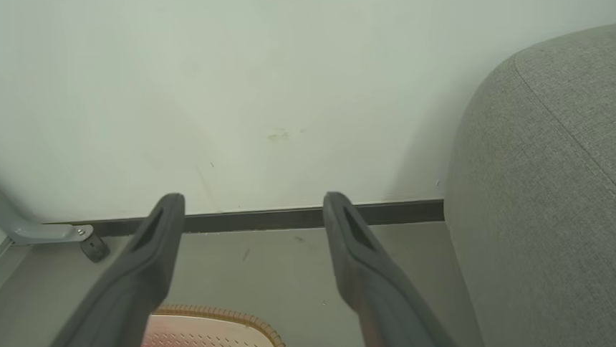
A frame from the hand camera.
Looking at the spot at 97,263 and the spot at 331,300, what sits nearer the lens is the spot at 331,300.
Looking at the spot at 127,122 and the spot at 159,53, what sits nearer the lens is the spot at 159,53.
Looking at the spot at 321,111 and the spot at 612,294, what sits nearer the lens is the spot at 612,294.
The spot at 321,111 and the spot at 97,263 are 22.5 inches apart.
